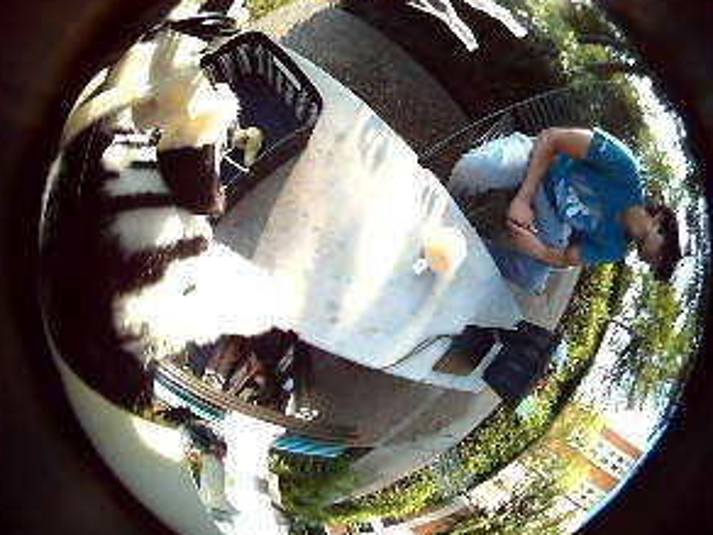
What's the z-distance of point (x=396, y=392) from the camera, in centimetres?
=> 145.6cm
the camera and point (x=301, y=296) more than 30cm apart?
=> Yes
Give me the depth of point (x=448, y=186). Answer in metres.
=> 0.673m
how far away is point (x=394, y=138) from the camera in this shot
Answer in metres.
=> 0.403m
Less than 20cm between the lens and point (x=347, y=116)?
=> No
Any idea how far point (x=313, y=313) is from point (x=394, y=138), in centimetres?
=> 51.6cm
